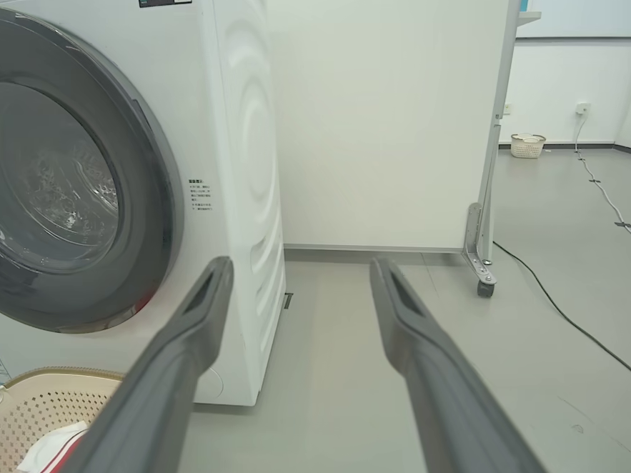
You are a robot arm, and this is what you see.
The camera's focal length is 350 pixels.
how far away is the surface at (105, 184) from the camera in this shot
20.3 in.
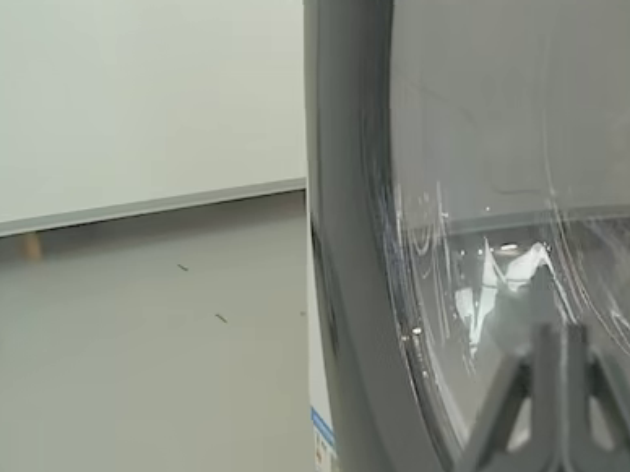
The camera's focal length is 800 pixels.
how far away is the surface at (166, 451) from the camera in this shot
35.5 in.
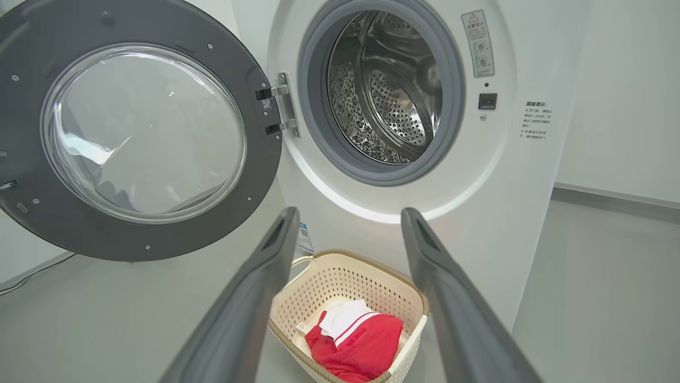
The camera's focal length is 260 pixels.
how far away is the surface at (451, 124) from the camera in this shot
15.7 in.
